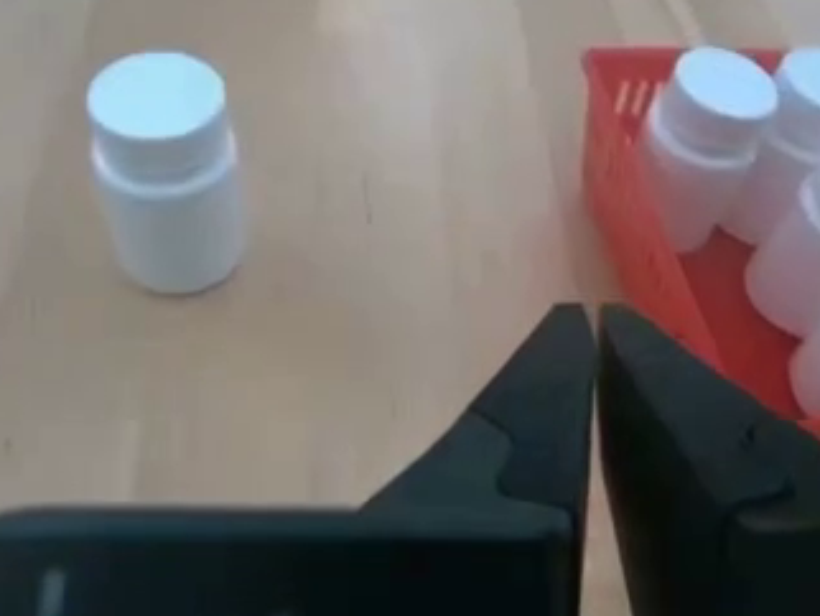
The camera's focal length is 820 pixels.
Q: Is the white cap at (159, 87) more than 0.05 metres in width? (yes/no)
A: no
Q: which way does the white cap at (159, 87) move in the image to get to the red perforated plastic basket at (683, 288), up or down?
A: down
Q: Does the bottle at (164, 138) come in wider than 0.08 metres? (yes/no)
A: no
